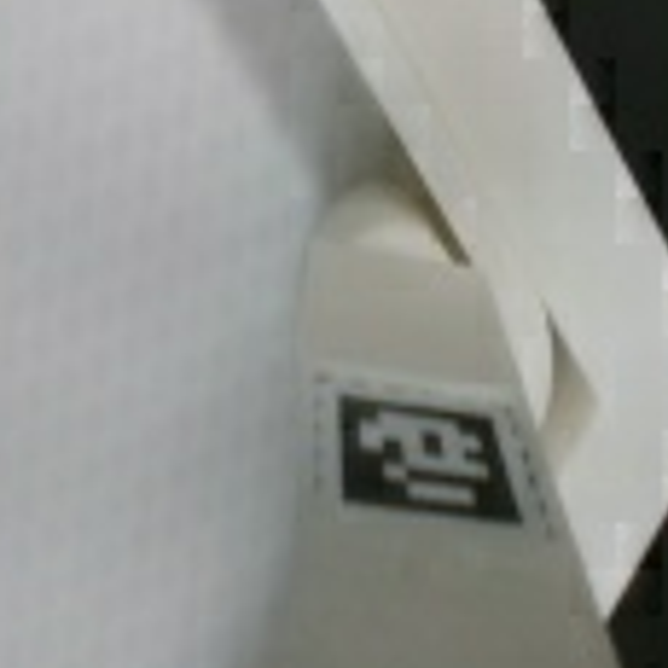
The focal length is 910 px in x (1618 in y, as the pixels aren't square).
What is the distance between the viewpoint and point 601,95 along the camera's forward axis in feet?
0.625

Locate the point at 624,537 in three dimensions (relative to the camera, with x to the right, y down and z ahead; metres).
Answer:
(0.056, 0.022, 0.172)

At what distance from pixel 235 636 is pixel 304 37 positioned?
7.3 cm

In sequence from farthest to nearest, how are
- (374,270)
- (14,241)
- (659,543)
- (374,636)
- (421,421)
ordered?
(659,543), (14,241), (374,270), (421,421), (374,636)

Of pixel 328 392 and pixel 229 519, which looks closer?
pixel 328 392

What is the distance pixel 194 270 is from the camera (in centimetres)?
18.7

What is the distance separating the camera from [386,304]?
0.145 metres

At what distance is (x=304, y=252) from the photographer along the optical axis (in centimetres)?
18.4

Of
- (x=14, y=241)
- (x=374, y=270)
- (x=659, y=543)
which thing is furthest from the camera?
(x=659, y=543)

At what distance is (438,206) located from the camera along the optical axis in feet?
0.575

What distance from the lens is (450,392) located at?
12.4cm

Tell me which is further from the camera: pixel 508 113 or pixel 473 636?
pixel 508 113

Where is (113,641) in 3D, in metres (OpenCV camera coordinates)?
(-0.046, 0.037, 0.196)

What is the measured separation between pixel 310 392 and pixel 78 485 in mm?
88

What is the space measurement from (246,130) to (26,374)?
0.052 meters

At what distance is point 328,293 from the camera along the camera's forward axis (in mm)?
147

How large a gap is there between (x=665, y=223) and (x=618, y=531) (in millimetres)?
45

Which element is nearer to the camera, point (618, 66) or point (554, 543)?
point (554, 543)

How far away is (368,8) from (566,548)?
74mm

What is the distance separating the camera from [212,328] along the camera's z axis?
0.619 feet

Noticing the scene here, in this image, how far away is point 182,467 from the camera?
0.631ft

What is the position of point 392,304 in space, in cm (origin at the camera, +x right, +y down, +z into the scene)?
(0.9, -0.3, 14.5)

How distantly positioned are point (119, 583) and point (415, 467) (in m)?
0.104
